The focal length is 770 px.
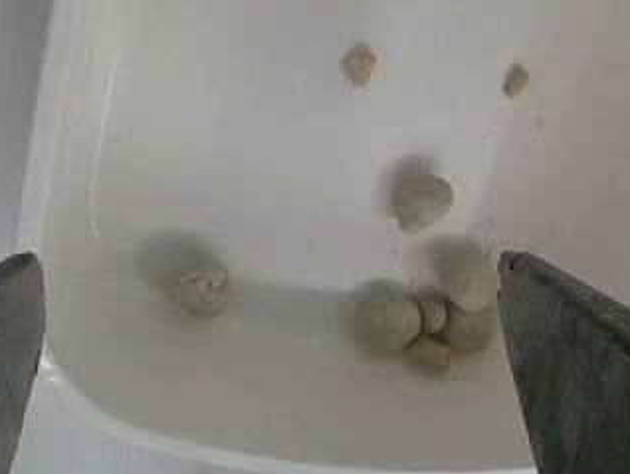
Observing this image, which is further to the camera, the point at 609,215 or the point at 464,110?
the point at 609,215

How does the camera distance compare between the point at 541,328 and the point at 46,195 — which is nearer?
the point at 541,328

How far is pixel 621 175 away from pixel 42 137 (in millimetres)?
328

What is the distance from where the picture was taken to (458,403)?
16.25 inches

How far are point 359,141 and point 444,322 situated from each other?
118 millimetres

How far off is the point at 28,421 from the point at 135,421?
0.389 ft

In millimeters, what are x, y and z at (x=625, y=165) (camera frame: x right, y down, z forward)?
(178, -41, 448)

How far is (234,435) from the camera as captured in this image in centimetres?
33.7

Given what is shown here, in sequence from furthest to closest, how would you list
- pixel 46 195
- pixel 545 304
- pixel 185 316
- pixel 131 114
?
pixel 185 316
pixel 131 114
pixel 46 195
pixel 545 304

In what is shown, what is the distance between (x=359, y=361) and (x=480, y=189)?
0.374ft

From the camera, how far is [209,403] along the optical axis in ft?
1.107

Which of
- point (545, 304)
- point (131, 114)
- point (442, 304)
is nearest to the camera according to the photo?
point (545, 304)

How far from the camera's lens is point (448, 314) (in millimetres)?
443

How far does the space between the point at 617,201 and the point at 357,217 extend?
0.161 metres

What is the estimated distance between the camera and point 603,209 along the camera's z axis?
0.454 m

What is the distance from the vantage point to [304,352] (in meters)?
0.406

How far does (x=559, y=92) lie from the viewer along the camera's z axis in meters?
0.417

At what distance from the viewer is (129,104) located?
353 millimetres

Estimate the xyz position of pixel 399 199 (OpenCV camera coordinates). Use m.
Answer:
(0.044, -0.020, 0.412)

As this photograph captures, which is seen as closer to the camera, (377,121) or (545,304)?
(545,304)

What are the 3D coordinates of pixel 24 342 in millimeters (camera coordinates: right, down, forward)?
(-52, 19, 137)

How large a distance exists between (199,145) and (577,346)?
0.279 meters

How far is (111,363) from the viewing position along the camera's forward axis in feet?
1.052
